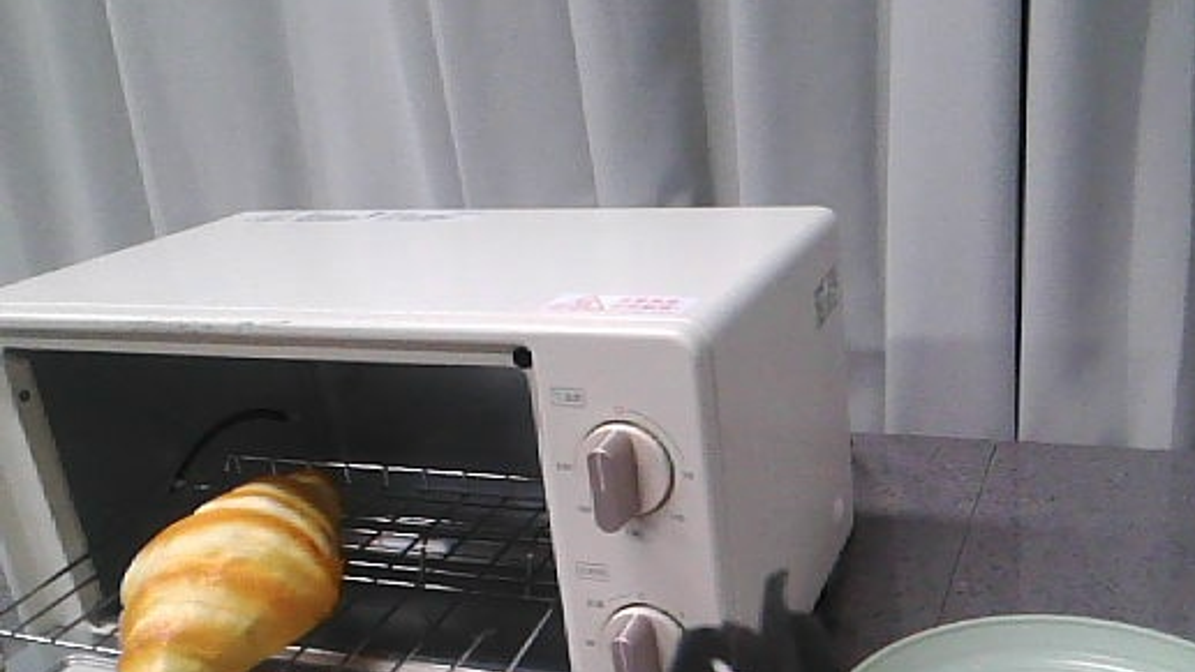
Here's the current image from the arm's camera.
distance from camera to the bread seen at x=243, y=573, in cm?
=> 43 centimeters
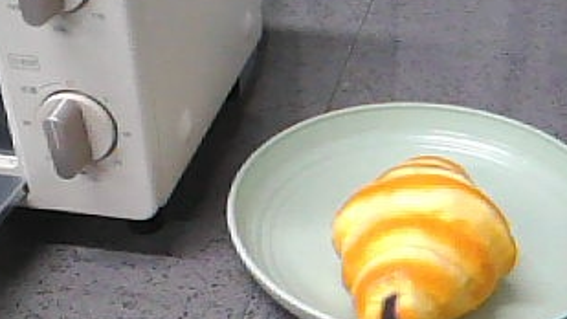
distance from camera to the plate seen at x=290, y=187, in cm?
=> 49 centimeters
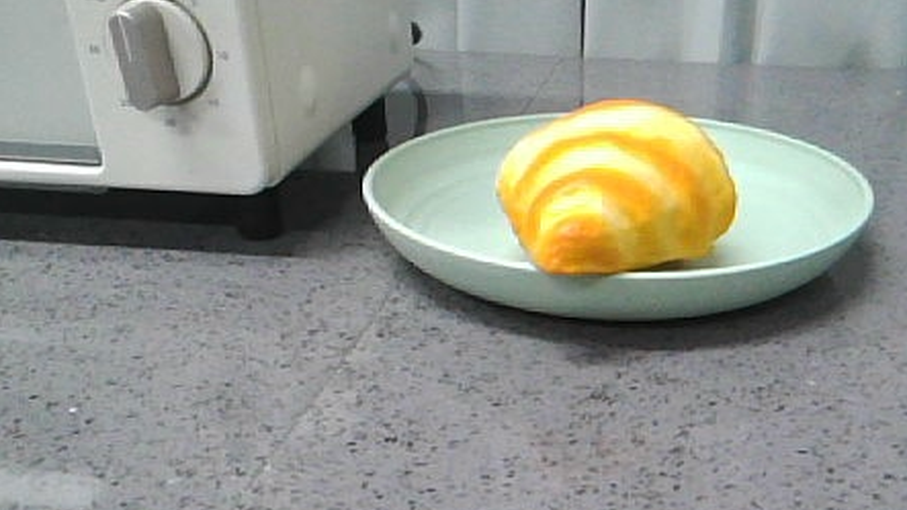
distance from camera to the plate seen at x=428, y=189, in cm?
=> 42 centimeters
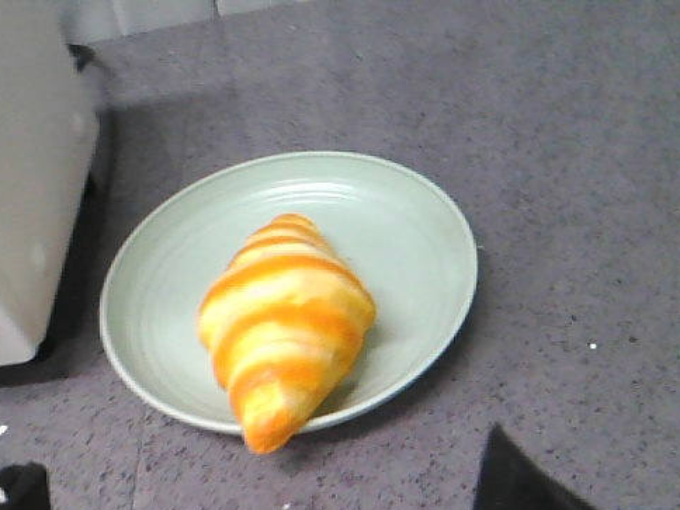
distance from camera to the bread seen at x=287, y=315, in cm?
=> 30 centimeters
